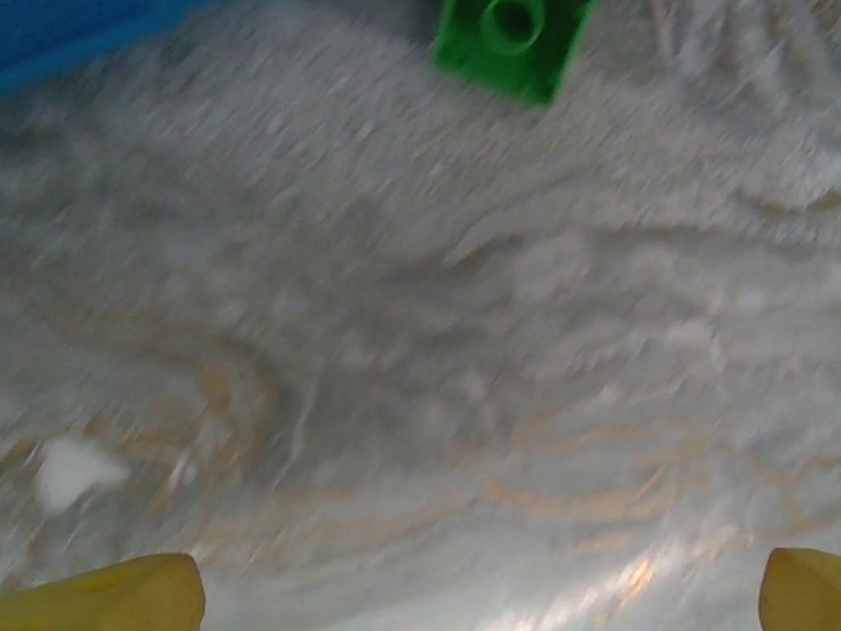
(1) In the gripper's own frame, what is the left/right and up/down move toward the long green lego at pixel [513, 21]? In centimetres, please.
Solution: right: 0.8 centimetres, up: 7.8 centimetres
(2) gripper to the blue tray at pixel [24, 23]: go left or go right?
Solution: left
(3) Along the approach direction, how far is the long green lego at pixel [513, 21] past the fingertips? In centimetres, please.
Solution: roughly 9.6 centimetres
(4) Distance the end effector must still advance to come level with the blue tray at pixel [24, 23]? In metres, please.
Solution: roughly 0.066 metres
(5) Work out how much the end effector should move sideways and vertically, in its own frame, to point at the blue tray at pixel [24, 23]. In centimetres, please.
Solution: left: 8.8 centimetres, up: 7.7 centimetres
